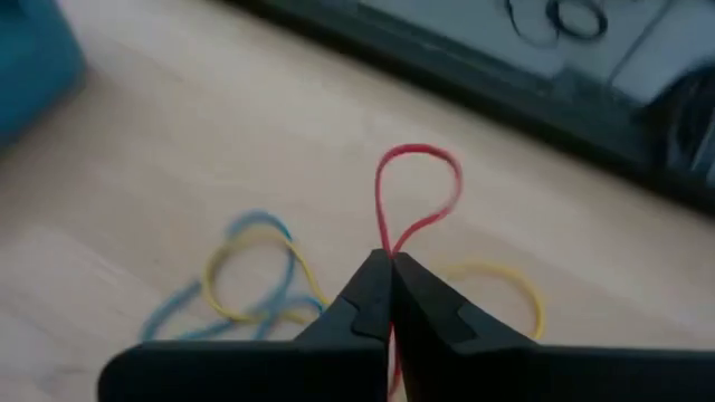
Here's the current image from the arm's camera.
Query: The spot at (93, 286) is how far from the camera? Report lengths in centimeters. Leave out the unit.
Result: 14.9
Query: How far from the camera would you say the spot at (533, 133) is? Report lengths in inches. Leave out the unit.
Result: 7.9
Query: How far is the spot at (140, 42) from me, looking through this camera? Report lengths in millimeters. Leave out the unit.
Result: 214
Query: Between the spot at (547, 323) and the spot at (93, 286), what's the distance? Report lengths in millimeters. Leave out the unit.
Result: 194
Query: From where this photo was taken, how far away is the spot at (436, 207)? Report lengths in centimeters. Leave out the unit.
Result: 17.9
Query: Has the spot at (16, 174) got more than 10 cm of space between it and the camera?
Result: Yes.
